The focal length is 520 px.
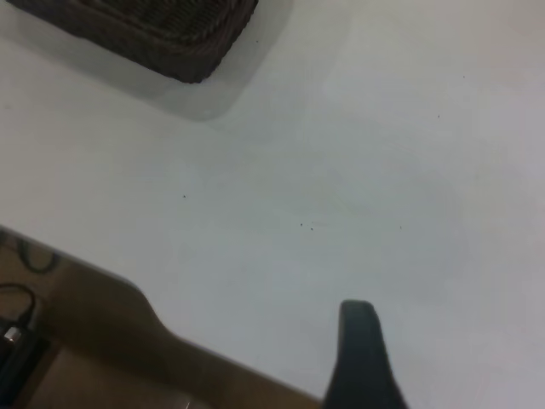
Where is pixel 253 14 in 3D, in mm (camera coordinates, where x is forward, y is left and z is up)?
(559, 16, 208)

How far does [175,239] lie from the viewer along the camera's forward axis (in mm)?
449

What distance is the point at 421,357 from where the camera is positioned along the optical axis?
41.7cm

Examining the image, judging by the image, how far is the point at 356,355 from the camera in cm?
9.8

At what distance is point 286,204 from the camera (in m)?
0.467

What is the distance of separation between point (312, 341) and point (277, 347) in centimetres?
2.9

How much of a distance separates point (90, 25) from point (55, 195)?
5.87 inches

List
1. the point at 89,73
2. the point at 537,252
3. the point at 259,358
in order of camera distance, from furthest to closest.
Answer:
the point at 89,73
the point at 537,252
the point at 259,358

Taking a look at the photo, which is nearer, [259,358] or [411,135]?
[259,358]

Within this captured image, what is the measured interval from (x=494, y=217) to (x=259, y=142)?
0.738ft

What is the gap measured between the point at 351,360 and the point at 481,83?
1.661ft

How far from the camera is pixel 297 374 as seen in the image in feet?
1.337

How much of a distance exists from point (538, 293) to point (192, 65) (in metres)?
0.353

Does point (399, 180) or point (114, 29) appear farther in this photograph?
point (399, 180)

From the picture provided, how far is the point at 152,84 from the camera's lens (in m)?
0.515

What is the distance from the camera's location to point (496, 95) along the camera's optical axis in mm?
527

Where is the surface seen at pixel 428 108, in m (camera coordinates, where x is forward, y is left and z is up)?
(0.517, -0.160, 0.100)

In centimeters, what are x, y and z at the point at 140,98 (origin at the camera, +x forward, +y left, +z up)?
(50.8, 12.4, 10.8)

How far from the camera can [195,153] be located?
1.592ft

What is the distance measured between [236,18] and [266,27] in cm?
13.1

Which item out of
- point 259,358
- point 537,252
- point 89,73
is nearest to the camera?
point 259,358

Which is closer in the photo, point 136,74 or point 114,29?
point 114,29

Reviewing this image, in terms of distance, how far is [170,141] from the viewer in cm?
49.0
